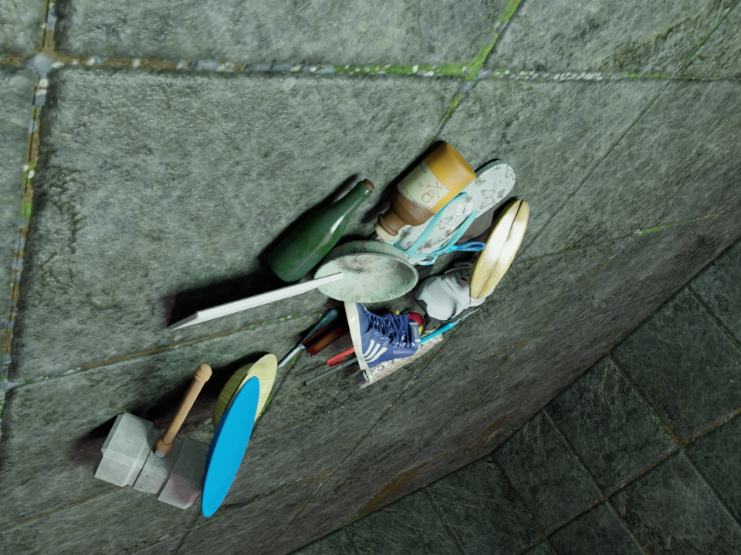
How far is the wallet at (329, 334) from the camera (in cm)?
126.7
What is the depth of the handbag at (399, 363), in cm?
146.9
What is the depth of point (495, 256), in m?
1.238
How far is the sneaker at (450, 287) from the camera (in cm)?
134.6
